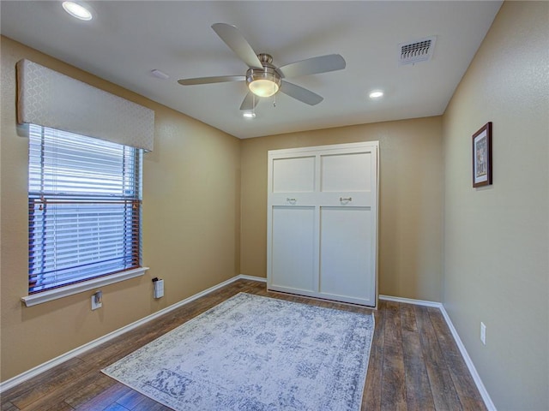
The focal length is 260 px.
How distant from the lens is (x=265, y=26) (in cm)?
165

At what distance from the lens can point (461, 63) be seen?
2.05 m

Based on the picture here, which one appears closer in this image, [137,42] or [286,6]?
[286,6]

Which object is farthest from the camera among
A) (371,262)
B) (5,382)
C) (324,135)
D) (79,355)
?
(324,135)

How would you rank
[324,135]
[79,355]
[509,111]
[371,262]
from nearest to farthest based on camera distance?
1. [509,111]
2. [79,355]
3. [371,262]
4. [324,135]

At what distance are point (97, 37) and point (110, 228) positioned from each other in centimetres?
162

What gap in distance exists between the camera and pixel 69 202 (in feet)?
7.05

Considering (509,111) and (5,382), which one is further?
(5,382)

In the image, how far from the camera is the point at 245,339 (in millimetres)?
2428

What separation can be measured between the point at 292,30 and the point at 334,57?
0.39 metres

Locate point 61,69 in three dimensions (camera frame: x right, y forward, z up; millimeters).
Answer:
(-1728, 2068, 1102)

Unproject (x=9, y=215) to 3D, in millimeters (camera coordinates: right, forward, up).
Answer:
(-1858, 1792, -69)

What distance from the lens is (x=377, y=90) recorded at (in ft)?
8.36

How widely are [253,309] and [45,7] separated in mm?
3128

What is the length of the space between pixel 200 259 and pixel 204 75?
92.1 inches

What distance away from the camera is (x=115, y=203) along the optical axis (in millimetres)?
2520

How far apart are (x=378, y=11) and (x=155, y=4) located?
131 centimetres

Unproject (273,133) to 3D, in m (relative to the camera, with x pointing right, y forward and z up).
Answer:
(-0.02, 4.14, 1.17)

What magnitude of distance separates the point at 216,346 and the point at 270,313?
0.85 m

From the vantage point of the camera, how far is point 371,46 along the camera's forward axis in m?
1.86

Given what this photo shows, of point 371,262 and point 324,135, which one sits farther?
point 324,135

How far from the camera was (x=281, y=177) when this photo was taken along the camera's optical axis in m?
3.75

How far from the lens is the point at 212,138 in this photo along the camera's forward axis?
3.80 meters
